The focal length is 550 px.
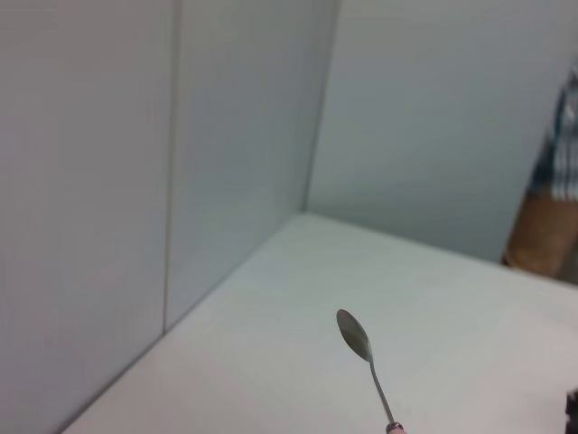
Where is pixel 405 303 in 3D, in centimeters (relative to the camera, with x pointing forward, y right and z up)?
(67.8, 15.0, -10.4)

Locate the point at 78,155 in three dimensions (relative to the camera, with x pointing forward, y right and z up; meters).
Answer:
(0.393, -0.145, 0.045)

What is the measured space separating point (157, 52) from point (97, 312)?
223 millimetres

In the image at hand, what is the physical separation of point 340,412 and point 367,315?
15.9cm

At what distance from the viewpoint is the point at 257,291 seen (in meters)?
0.669

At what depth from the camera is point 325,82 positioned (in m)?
0.832

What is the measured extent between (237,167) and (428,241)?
45.2 cm

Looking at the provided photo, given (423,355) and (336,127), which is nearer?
(423,355)

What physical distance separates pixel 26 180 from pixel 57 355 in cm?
16.1

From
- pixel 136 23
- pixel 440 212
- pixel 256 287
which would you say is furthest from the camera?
pixel 440 212

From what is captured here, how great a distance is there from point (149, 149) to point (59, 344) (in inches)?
6.85

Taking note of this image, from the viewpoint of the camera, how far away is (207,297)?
2.129 feet

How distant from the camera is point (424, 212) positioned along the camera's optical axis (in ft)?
3.050

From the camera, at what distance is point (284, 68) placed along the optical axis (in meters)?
0.674

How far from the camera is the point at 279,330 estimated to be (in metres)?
0.606

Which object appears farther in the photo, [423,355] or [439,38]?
[439,38]

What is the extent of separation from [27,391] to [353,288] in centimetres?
39.3

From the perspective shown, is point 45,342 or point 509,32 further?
point 509,32

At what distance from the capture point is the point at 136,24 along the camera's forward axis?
406 mm

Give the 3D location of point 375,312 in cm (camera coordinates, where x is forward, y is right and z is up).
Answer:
(65.5, 11.0, -11.1)

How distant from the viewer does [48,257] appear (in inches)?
15.73

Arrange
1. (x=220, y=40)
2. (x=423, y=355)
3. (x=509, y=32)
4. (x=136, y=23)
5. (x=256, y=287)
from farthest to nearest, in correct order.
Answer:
(x=509, y=32), (x=256, y=287), (x=423, y=355), (x=220, y=40), (x=136, y=23)

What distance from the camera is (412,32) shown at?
79.7cm
